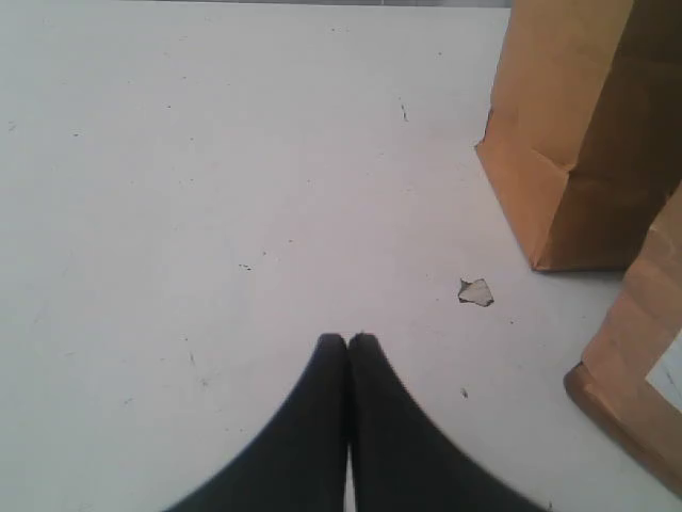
Between the small white crumb at (475, 291) and the pouch at (639, 353), the distance is 106 mm.
The z-distance from the camera to the pouch at (639, 353) is 217 mm.
The segment joining the point at (400, 473) and the bag at (581, 128) has a length of 226 mm.
The camera is separated from the bag at (581, 128) by 250 mm.
The direct distance between the point at (305, 30) and the point at (211, 280) works out to 393 mm.
The camera depth at the small white crumb at (475, 291) is 314 mm.
